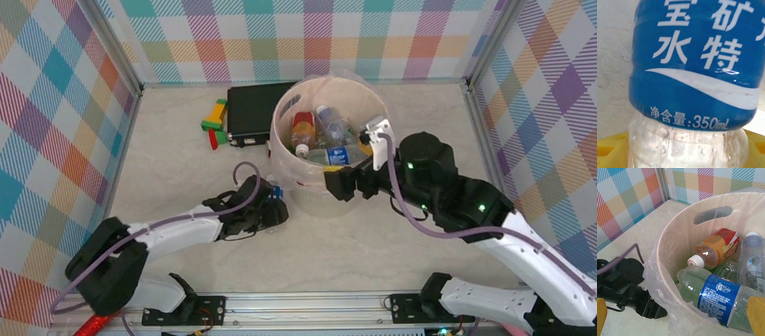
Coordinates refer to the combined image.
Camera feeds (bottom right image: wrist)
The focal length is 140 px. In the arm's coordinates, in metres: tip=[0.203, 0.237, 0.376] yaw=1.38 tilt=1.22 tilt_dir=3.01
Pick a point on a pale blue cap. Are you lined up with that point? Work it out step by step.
Pale blue cap: pixel (753, 234)
Going straight down, the gripper lands at: (688, 335)
Gap right in the image ≈ 0.151 m
Gap up in the image ≈ 0.203 m
Image right, in the arm's axes = (cos(yaw), sin(yaw)) = (cos(1.38), sin(1.38)) = (0.190, 0.982)
Image up, in the arm's axes = (-sin(yaw), cos(yaw)) = (-0.982, 0.190)
Move = gap right * image right + gap up * image up = 0.151 * (0.190, 0.982) + 0.203 * (-0.982, 0.190) = (-0.171, 0.187) m
Target = tip + move = (0.203, 0.237) + (-0.171, 0.187) = (0.032, 0.424) m
Distance to move = sqrt((-0.171)^2 + 0.187^2) = 0.253 m
Lined up (within 0.02 m)? 0.253 >= 0.02, so no
